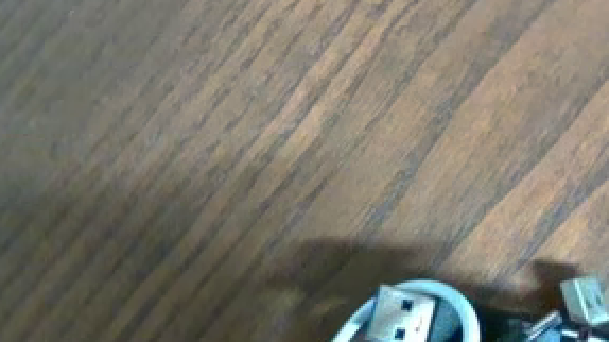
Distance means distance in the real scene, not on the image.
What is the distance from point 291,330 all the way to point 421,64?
0.077m

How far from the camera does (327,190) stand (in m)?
0.177

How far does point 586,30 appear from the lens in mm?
186

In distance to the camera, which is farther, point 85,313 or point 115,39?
point 115,39

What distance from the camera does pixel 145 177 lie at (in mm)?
181

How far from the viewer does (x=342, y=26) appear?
0.622 ft

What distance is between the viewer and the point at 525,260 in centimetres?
17.0

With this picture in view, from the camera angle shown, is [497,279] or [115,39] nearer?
[497,279]

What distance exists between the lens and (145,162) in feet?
0.598

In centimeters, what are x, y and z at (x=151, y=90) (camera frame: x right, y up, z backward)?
(-4.1, 2.1, -18.8)

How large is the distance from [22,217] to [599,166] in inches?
5.88

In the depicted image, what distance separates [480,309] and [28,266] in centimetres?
11.4

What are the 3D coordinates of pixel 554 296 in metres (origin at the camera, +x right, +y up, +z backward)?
(0.062, -0.031, -0.167)

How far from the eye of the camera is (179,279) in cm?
17.3

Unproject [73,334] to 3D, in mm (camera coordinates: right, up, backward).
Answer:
(-58, -41, -171)

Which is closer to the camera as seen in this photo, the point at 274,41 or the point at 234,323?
the point at 234,323

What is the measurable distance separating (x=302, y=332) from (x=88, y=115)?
0.081 metres

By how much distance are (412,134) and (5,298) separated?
11.2 cm

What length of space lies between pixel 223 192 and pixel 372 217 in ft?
0.127

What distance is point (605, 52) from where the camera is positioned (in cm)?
18.4

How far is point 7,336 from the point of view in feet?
0.562
